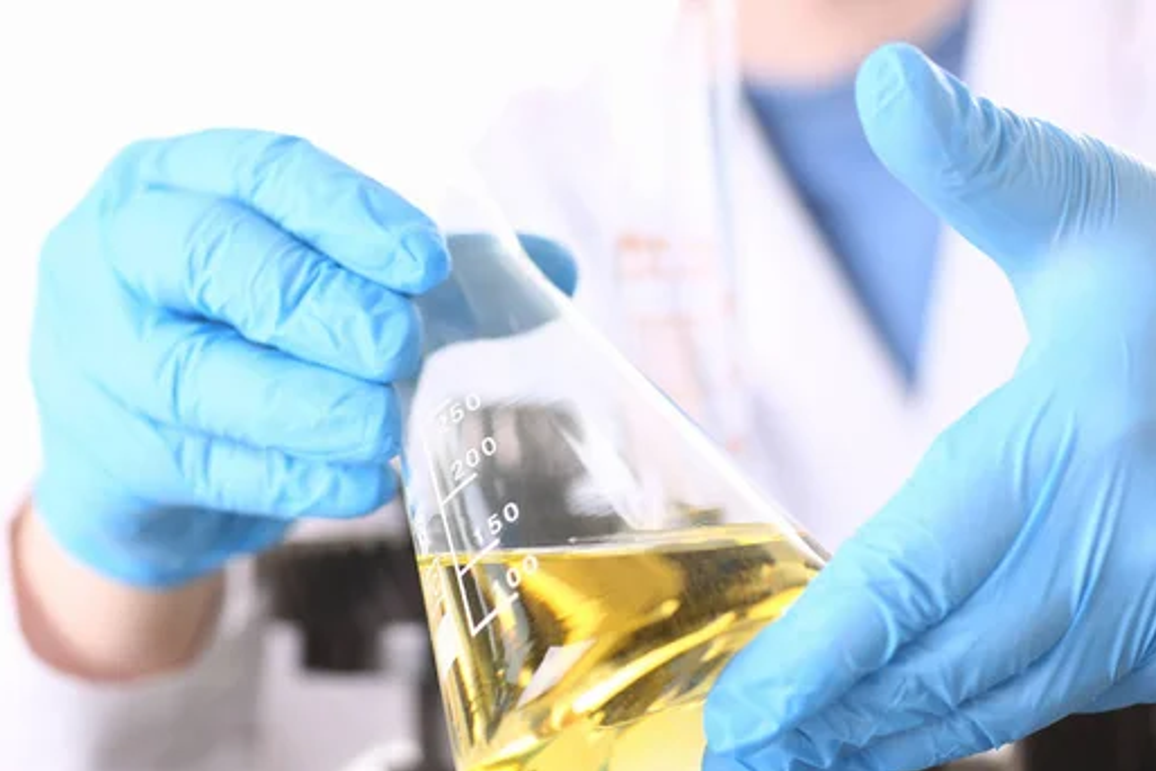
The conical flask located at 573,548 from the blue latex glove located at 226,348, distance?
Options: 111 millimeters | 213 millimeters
111 millimeters
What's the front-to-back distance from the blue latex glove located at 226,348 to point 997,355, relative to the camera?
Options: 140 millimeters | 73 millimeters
140 millimeters
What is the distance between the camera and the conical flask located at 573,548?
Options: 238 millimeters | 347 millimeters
347 millimeters
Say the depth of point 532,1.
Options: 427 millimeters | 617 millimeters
617 millimeters
